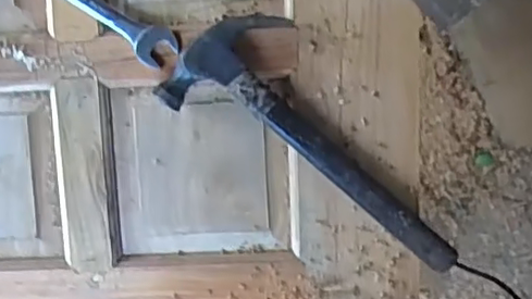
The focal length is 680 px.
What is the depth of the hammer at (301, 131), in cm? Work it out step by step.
Edges: (160, 82), (456, 264)
Physical size across the line of sight ≈ 28.9 cm
Size in the image = √((456 − 160)² + (264 − 82)²) = 347 px
Distance from the camera = focal length × physical size ÷ size in the image = 680 × 28.9 ÷ 347 = 56.6 cm
